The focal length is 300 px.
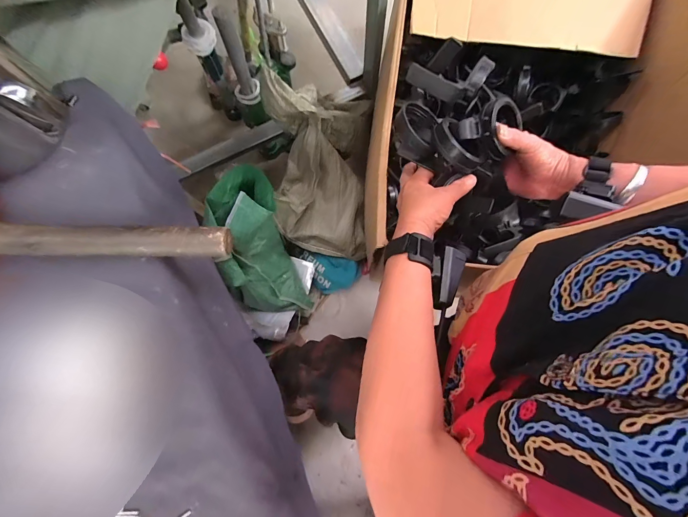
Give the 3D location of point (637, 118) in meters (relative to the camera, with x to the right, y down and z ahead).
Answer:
(0.591, -0.281, 0.602)

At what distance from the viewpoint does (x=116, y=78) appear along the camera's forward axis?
0.444m

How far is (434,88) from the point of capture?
37.5cm

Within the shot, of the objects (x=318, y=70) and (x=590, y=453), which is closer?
(x=590, y=453)

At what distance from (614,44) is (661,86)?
0.396 feet

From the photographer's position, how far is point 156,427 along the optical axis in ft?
0.865

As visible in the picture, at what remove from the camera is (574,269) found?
19.8 centimetres

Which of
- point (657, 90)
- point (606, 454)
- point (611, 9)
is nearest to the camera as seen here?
point (606, 454)

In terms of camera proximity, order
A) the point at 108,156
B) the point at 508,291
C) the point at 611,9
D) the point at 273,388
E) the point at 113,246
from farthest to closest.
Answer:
the point at 611,9 > the point at 273,388 > the point at 108,156 > the point at 113,246 > the point at 508,291

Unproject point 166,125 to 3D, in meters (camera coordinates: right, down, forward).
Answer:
(-0.535, -0.399, 0.899)

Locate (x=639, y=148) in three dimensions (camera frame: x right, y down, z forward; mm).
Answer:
(618, -229, 624)

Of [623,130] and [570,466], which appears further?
[623,130]

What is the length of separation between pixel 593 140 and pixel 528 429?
0.756 meters

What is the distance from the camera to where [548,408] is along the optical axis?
0.502 ft

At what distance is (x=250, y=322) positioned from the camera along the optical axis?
638 millimetres

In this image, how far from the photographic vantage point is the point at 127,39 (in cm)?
41.7

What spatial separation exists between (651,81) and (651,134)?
3.99 inches

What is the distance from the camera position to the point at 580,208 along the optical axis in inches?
13.10

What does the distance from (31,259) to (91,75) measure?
301 mm

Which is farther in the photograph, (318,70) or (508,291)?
(318,70)

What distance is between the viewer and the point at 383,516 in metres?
0.185

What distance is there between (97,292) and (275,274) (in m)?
0.329

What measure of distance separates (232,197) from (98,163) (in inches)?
8.03
